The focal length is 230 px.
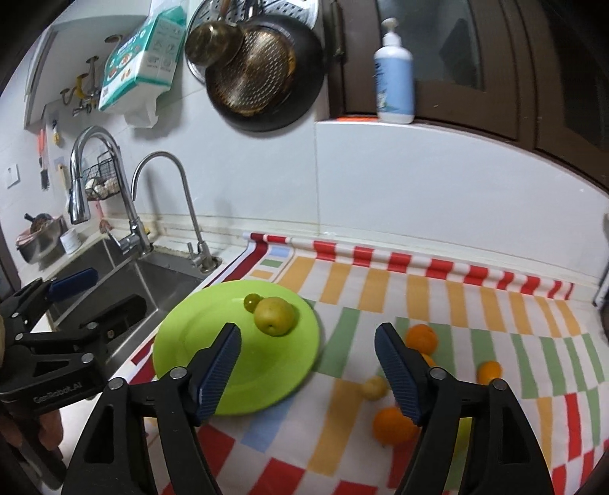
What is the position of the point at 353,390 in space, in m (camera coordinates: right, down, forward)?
(0.049, 0.138, 0.224)

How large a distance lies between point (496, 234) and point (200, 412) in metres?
0.447

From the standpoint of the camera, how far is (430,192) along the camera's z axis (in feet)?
1.062

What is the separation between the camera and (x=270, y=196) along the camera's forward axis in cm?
43.6

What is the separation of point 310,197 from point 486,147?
316 mm

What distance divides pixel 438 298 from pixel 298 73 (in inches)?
15.84

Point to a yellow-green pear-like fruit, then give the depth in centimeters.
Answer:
(275,316), 26.9 centimeters

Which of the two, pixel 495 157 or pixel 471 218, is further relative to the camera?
pixel 471 218

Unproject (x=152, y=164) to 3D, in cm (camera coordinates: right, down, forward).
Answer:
(-42.4, -26.7, 50.0)

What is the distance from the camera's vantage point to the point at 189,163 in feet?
1.501

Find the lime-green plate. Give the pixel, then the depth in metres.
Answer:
(184,336), 0.280 metres

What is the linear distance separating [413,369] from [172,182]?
631 mm

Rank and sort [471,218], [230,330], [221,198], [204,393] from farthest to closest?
[221,198] → [471,218] → [230,330] → [204,393]

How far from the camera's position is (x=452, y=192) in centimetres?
30.8

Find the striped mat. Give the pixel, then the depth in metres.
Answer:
(419,293), 0.344 metres

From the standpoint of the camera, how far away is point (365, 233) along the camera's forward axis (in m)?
0.406

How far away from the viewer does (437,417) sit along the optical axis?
52 millimetres

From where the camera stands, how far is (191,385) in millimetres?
68

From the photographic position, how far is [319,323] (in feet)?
1.020

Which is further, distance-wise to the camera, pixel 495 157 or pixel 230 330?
pixel 495 157
